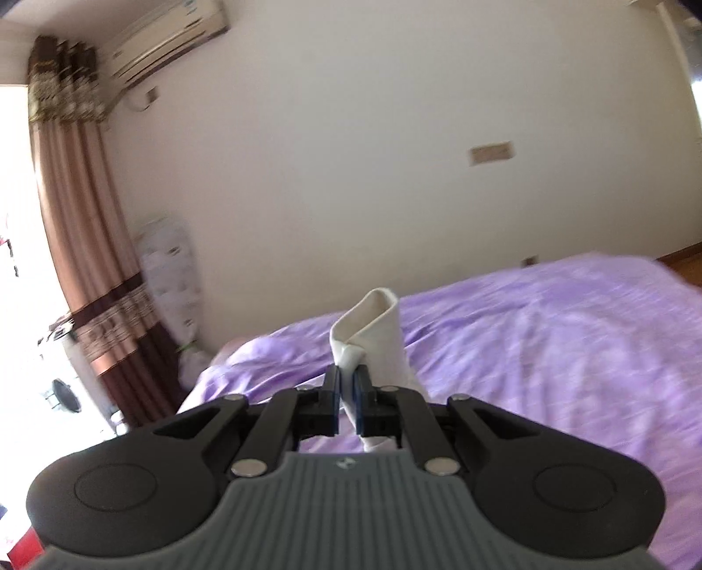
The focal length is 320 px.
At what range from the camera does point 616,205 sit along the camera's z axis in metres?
1.416

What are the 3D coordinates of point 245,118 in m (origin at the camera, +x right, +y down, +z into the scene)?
(-0.553, -0.975, 1.556)

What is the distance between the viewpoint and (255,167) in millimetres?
1652

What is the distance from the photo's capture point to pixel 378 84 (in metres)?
1.435

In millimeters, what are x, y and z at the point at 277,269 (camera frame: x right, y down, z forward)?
(-385, -150, 1835)

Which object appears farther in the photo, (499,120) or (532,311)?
(499,120)

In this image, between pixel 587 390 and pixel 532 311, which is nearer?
pixel 587 390

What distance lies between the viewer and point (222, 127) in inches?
62.16

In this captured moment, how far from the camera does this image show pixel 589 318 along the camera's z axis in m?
0.631

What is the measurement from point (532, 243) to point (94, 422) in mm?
2847

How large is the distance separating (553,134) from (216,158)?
6.155 ft

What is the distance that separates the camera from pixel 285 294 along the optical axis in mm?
1877

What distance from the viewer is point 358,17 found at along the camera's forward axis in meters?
1.293

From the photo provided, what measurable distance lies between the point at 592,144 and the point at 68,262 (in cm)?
279.9

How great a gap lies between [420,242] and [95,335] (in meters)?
1.716

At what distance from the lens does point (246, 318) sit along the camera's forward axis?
6.386 feet

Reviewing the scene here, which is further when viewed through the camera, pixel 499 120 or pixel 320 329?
pixel 499 120
